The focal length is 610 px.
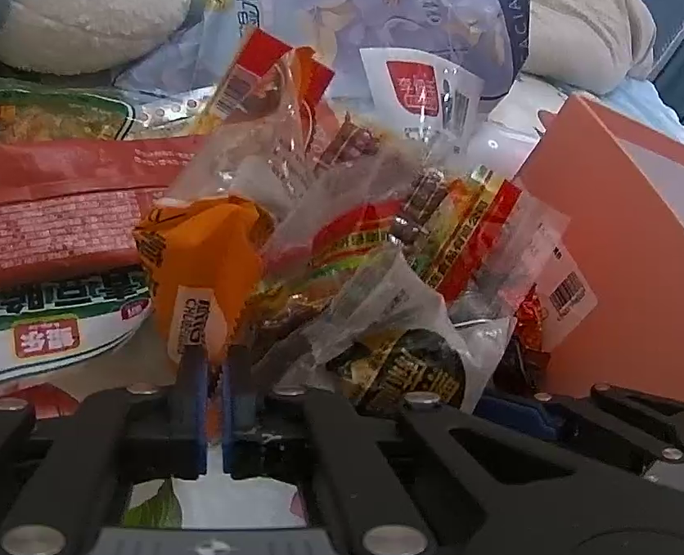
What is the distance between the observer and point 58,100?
0.249 meters

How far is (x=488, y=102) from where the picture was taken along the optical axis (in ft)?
1.150

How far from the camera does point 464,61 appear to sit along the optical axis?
1.100 ft

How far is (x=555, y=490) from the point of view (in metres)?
0.074

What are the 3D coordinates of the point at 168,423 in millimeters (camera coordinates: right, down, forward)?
(-28, 25, 98)

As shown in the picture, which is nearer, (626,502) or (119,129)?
(626,502)

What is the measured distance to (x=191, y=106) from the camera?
28.7 cm

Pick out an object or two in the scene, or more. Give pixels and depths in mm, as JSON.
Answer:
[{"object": "orange packet", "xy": [209, 269], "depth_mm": 157}, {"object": "flat red packet", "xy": [29, 228], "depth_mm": 193}]

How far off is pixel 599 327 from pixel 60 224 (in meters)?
0.245

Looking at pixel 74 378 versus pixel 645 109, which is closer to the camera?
pixel 74 378

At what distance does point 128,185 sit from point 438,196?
12.6 cm

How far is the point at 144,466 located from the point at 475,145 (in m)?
0.310

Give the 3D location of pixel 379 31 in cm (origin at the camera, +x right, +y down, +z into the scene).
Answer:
(2.6, -14.2, 33.9)

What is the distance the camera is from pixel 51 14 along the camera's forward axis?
238mm

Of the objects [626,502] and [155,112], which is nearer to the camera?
[626,502]

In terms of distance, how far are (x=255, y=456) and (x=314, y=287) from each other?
98mm

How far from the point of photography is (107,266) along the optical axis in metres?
0.207

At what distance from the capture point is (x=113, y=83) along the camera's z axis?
0.931 ft
